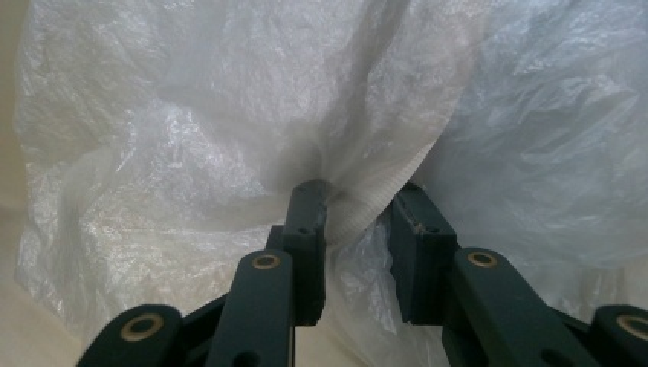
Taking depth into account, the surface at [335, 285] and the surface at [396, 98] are 2.1 in apart.
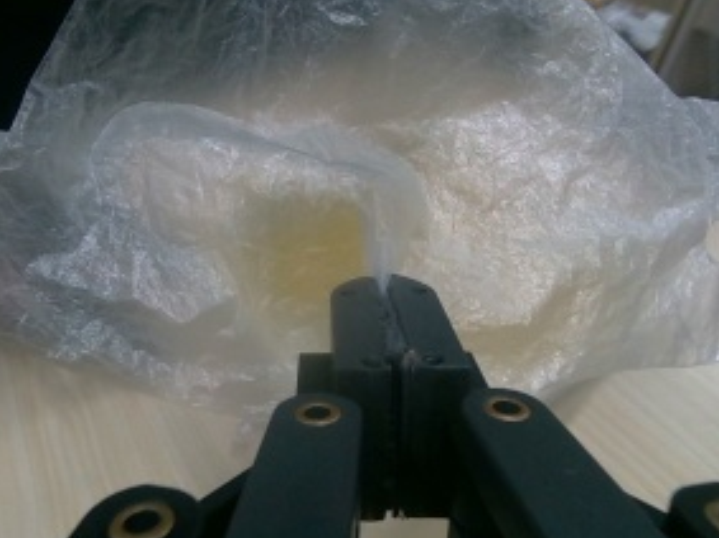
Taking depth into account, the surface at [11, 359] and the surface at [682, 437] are 16.8 in apart.
